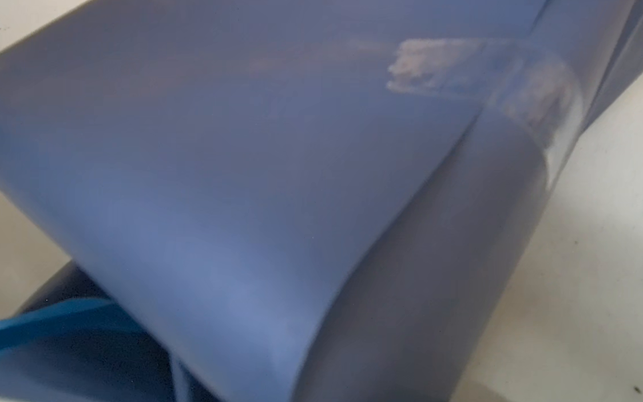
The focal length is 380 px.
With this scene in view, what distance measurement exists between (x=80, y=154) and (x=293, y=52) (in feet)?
0.169

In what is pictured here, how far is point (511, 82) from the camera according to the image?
0.268 ft

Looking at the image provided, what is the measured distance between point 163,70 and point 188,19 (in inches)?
0.97

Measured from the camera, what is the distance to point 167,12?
0.119m

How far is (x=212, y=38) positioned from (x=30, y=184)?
0.054 metres

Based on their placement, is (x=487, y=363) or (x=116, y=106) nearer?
(x=116, y=106)

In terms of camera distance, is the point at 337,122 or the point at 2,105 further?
the point at 2,105

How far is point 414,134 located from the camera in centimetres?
7.4

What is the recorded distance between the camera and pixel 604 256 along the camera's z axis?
128 mm

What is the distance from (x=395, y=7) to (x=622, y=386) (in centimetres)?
11.7

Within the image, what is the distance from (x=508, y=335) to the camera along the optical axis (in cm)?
11.8

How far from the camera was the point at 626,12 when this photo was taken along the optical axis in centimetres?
11.8

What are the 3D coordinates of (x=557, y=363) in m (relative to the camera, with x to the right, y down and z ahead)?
(0.070, 0.045, 0.111)

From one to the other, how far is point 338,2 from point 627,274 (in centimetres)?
12.2

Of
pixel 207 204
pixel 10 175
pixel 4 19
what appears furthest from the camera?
pixel 4 19

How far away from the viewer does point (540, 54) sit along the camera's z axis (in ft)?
0.289

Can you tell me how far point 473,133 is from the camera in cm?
7.5

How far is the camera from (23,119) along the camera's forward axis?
0.094 m

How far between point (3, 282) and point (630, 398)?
0.723 feet

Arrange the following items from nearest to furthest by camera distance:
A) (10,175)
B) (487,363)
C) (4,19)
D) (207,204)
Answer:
(207,204) → (10,175) → (487,363) → (4,19)

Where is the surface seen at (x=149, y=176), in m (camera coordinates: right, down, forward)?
(-0.033, -0.004, 0.074)

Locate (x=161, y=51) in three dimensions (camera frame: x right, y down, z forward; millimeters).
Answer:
(-42, -37, 104)
